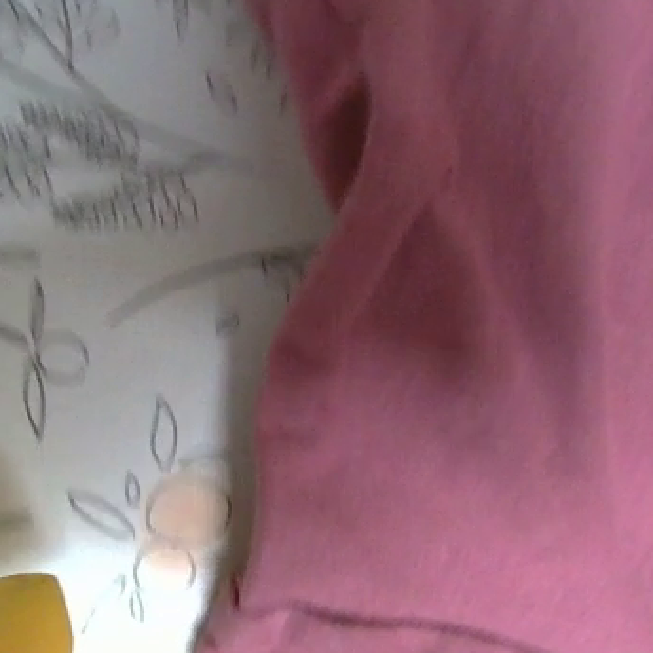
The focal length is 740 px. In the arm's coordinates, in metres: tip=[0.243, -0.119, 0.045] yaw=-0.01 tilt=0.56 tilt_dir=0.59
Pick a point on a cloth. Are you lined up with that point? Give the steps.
Cloth: at (631, 333)
Where the gripper would land: (305, 517)
Error right in the image ≈ 0.069 m
Error up in the image ≈ 0.025 m
Image right, in the arm's axes = (cos(yaw), sin(yaw)) = (cos(-0.01), sin(-0.01)) = (1.000, -0.010)
Image up, in the arm's axes = (-sin(yaw), cos(yaw)) = (0.010, 1.000)
Move = error right × image right + error up × image up = 0.069 × (1.000, -0.010) + 0.025 × (0.010, 1.000) = (0.069, 0.024) m
Goal = tip + move = (0.243, -0.119) + (0.069, 0.024) = (0.312, -0.095) m
Length of the move = √(0.069² + 0.024²) = 0.073 m
Lined up (within 0.02 m)? 0.073 ≥ 0.02, so no
